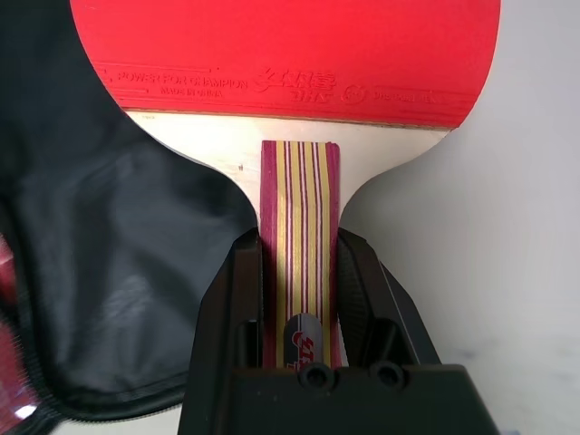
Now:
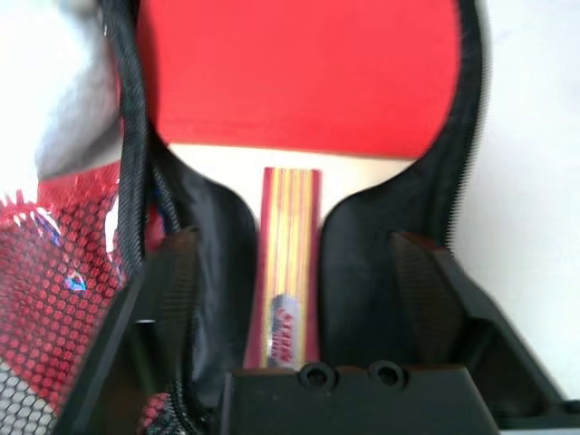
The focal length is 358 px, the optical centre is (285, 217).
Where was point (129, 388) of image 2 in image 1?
on the gripper
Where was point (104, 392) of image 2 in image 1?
on the gripper
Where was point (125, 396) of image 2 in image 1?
on the gripper
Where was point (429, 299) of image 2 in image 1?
on the gripper
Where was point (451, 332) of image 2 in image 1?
on the gripper
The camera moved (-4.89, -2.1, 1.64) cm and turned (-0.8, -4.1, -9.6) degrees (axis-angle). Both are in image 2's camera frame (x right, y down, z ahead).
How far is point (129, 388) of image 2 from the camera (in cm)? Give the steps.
In image 1: it moves with the camera, so can't triangulate
Estimated depth ≈ 7.6 cm
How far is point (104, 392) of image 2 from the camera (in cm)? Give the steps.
In image 1: it moves with the camera, so can't triangulate
Estimated depth ≈ 6.6 cm
